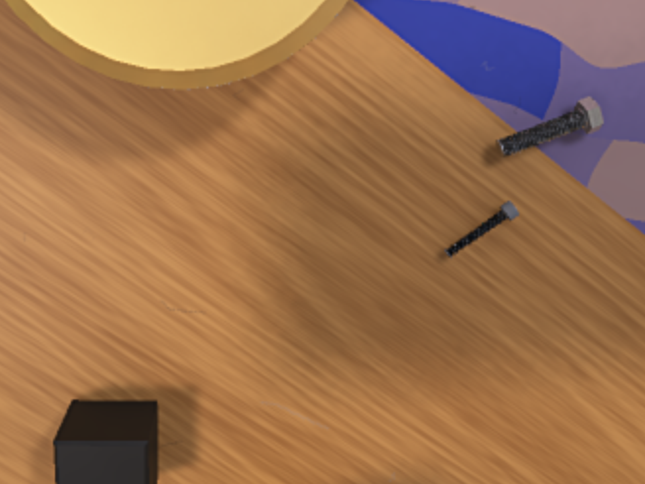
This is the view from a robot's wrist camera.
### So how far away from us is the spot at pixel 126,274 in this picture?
20.0 cm

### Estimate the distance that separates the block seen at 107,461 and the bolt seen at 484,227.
11.2 cm

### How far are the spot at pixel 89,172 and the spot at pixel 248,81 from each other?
4.6 cm

